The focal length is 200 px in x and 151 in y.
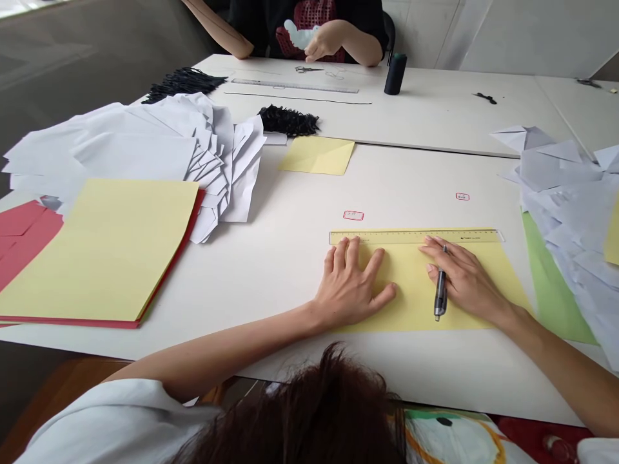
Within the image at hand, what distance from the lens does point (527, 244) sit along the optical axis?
29.5 cm

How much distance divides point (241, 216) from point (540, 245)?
0.543m

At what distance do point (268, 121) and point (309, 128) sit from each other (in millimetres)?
95

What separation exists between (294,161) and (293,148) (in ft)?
0.184

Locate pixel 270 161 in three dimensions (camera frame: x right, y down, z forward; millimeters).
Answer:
(-83, -215, 494)

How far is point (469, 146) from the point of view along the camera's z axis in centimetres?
41.2

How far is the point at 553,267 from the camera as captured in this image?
265 mm

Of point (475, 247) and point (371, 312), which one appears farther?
point (475, 247)

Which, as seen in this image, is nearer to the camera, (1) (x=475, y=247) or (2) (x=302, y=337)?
(2) (x=302, y=337)

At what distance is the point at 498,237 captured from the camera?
30.6 centimetres

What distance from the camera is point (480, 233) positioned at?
0.317 meters

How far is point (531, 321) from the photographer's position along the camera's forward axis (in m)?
0.207

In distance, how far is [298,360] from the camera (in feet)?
0.810

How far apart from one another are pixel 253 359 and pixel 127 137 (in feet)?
1.890

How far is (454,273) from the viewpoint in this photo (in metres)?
0.249

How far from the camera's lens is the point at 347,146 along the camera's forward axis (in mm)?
478

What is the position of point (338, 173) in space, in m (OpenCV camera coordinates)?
(0.066, -0.168, 0.439)

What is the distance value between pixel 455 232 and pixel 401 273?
149 millimetres

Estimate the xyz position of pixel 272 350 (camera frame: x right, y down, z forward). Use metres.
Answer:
(-0.040, 0.183, 0.250)

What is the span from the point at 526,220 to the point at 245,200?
0.538 meters
